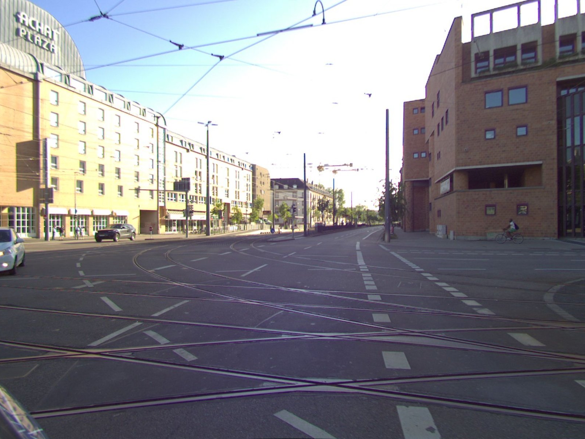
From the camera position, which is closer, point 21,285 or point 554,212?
point 21,285

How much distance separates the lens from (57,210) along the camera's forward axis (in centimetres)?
4879

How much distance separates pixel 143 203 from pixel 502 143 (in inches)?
2213

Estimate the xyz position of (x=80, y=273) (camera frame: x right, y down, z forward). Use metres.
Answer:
(-6.97, 1.71, 12.03)

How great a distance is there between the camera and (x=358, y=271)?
1131cm

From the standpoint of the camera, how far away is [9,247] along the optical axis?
12284mm

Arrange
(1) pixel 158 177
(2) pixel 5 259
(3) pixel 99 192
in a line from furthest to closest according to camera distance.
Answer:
1. (1) pixel 158 177
2. (3) pixel 99 192
3. (2) pixel 5 259

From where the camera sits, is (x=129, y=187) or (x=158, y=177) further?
(x=158, y=177)

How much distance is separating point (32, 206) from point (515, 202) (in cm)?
5352

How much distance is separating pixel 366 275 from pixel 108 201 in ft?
186

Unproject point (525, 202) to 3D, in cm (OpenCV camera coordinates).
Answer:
(1980, -143, 3091)

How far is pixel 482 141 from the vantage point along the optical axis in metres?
32.8

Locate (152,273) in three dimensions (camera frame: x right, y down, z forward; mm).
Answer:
(-4542, 1695, 11838)

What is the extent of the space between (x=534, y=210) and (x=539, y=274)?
24.9 meters

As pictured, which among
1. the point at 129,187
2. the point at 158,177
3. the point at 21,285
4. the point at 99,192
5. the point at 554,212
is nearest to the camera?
the point at 21,285

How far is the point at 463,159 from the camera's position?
3334cm

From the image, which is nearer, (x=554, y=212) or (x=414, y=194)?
(x=554, y=212)

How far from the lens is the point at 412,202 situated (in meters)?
64.4

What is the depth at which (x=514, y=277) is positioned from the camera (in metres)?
9.40

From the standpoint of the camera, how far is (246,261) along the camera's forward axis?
52.0 feet

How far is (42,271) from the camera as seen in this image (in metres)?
12.7

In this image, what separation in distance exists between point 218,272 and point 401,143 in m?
55.0

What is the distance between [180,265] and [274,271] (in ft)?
14.9
